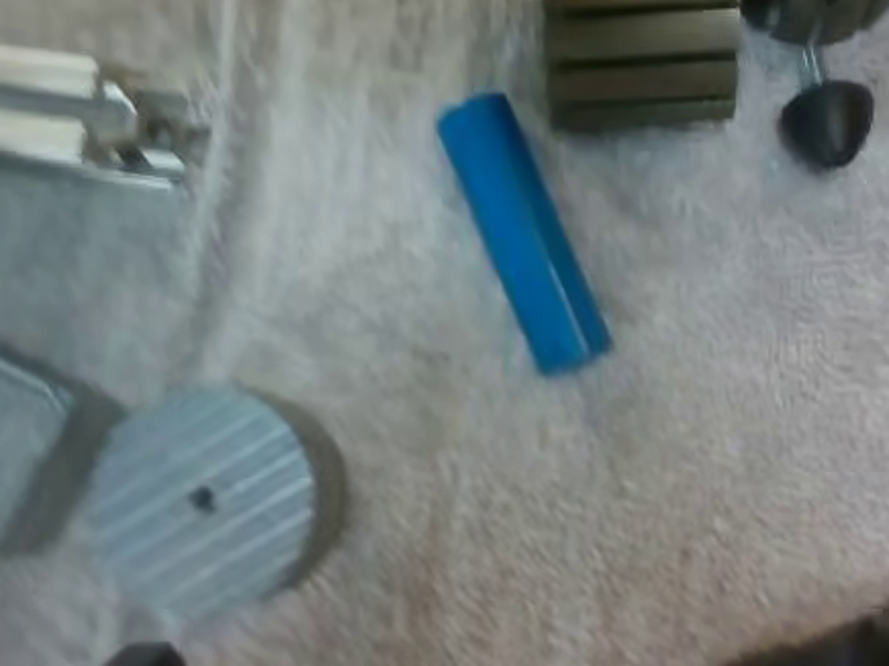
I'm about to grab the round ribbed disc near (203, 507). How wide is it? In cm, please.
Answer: 4.9
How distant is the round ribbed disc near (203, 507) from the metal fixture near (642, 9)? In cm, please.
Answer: 13.8
